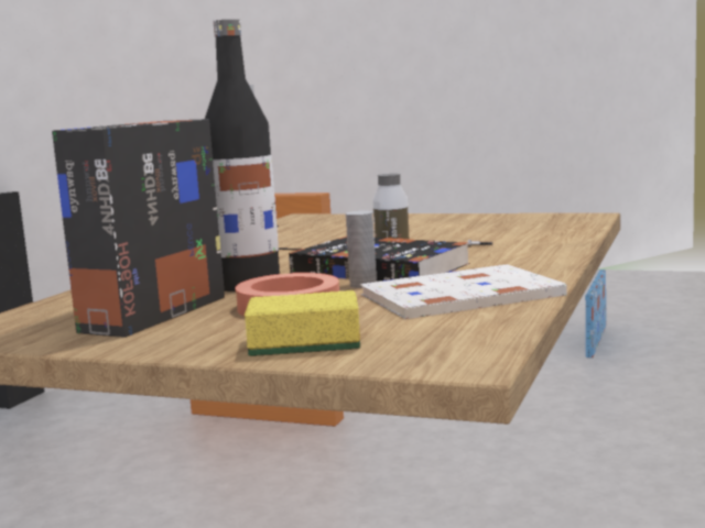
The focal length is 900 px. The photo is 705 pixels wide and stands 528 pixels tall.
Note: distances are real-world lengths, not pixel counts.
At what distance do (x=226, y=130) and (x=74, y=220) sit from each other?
211 millimetres

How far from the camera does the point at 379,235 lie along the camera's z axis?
1.181 metres

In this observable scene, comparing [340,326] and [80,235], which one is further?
[80,235]

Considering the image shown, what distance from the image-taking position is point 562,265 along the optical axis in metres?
1.060

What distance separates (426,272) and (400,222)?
0.551 ft

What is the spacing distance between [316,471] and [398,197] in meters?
1.756

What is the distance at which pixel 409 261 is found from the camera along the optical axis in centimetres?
100.5

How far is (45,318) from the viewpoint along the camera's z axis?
950mm

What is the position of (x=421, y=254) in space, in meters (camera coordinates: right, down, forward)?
(0.080, -0.011, 1.037)

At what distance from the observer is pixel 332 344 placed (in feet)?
2.514

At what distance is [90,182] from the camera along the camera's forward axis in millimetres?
832

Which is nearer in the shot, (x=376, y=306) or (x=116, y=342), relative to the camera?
(x=116, y=342)

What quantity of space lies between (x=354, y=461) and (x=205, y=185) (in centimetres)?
199.5

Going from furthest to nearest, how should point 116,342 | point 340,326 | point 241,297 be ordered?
point 241,297 → point 116,342 → point 340,326

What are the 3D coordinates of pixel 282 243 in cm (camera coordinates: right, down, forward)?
(-10.4, -3.0, 133.5)

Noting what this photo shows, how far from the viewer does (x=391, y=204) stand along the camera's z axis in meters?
1.166

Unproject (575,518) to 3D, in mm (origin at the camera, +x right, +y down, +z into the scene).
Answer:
(589, 673, 2358)

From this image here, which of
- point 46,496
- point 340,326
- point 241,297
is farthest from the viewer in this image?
point 46,496

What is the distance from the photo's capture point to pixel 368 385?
69.2 cm

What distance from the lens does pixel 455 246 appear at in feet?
3.522

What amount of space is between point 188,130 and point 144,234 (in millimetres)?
127

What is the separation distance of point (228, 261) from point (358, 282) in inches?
5.86

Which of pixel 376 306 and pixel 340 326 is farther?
pixel 376 306
